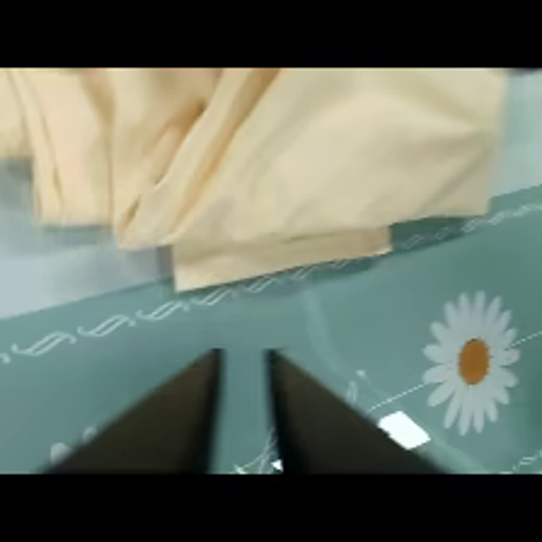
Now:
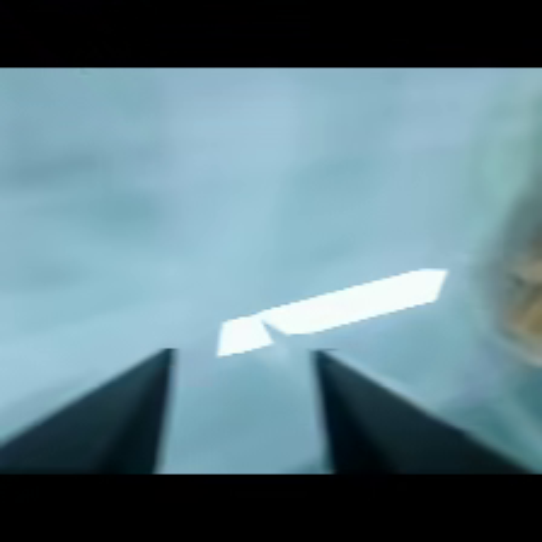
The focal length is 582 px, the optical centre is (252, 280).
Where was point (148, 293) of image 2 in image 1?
out of view
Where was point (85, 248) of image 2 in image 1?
out of view
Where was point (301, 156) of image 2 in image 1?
out of view
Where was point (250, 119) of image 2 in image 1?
out of view
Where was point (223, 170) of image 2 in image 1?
out of view
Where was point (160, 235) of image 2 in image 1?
out of view
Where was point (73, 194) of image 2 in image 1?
out of view
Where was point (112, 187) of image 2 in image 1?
out of view
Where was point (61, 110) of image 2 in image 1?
out of view
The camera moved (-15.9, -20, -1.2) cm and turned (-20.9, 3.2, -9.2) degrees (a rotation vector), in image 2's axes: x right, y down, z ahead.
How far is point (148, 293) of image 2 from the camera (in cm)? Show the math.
Same point in image 1: out of view, so can't triangulate
Depth ≈ 20.0 cm
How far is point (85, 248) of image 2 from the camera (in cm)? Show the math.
Same point in image 1: out of view, so can't triangulate
Depth ≈ 17.9 cm
